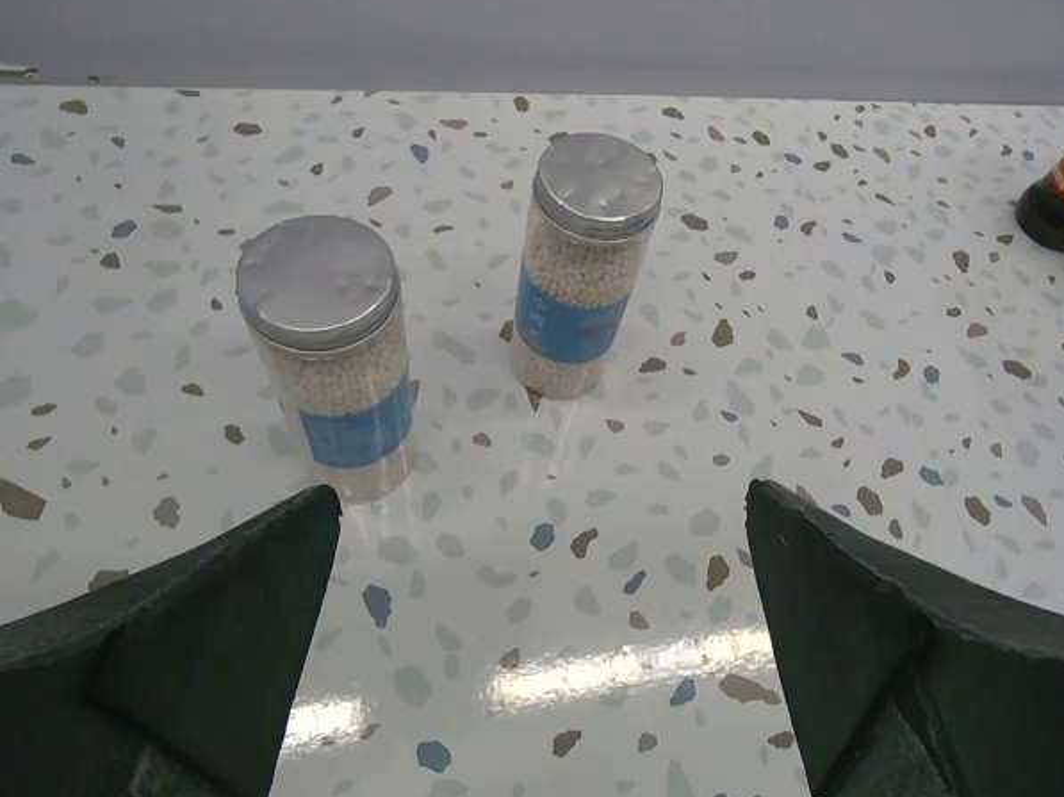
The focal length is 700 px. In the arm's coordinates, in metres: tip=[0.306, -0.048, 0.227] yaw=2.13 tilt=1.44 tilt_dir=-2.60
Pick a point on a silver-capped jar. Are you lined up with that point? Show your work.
Silver-capped jar: at (318, 280)
Where the gripper would land if lowered vertically: (497, 687)
Offset right in the picture ≈ -0.079 m
Offset up in the picture ≈ 0.110 m
Picture right, in the arm's axes = (cos(yaw), sin(yaw)) = (cos(2.13), sin(2.13)) = (-0.531, 0.848)
Picture up, in the arm's axes = (-sin(yaw), cos(yaw)) = (-0.848, -0.531)
Move = offset right * picture right + offset up * picture up = -0.079 * (-0.531, 0.848) + 0.110 * (-0.848, -0.531) = (-0.051, -0.125) m
Target = tip + move = (0.306, -0.048) + (-0.051, -0.125) = (0.255, -0.173) m
Length of the move = sqrt((-0.051)^2 + (-0.125)^2) = 0.135 m
Lined up (within 0.02 m)? 0.135 >= 0.02, so no
